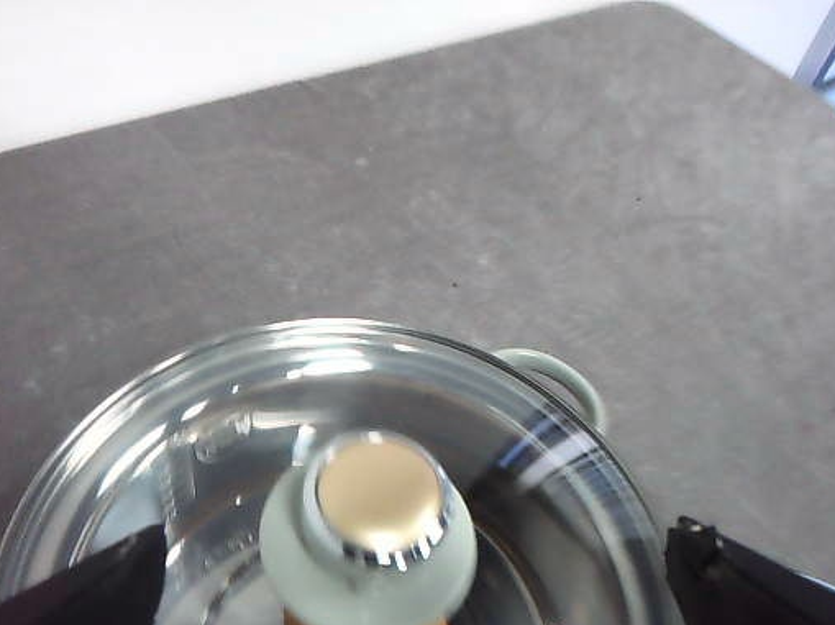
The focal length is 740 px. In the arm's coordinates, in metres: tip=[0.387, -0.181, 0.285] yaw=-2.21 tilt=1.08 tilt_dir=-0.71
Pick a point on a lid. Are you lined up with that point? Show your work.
Lid: at (358, 560)
Spot straight below the gripper: below the picture
Gap right in the picture ~ -0.007 m
Gap up in the picture ~ 0.042 m
Picture right, in the arm's axes = (cos(yaw), sin(yaw)) = (cos(-2.21), sin(-2.21)) = (-0.597, -0.803)
Picture up, in the arm's axes = (-sin(yaw), cos(yaw)) = (0.803, -0.597)
Move = gap right * picture right + gap up * picture up = -0.007 * (-0.597, -0.803) + 0.042 * (0.803, -0.597) = (0.038, -0.019) m
Goal = tip + move = (0.387, -0.181) + (0.038, -0.019) = (0.425, -0.200) m
Length of the move = sqrt(0.038**2 + (-0.019)**2) = 0.042 m
Lined up (within 0.02 m)? 0.042 >= 0.02, so no
